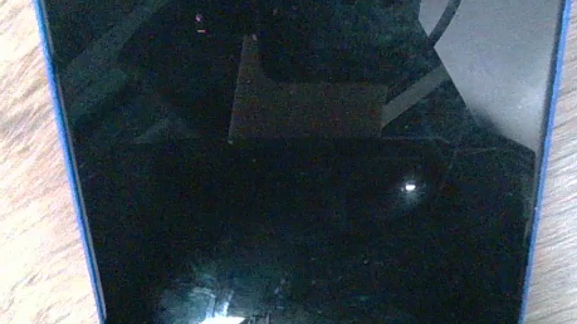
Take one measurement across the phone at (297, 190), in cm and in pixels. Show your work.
Real span: about 7.0 cm
Edge pixels: (74, 190), (539, 190)
Apparent span = 539 - 74 = 465 px
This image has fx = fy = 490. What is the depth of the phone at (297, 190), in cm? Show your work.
Distance = focal length * real span / apparent span = 490 * 7.0 / 465 = 7.4 cm
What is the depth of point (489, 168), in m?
0.07
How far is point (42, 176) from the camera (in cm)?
11.2
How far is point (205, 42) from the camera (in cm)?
6.6
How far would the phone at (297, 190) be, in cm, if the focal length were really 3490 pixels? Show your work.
Distance = focal length * real span / apparent span = 3490 * 7.0 / 465 = 52.5 cm
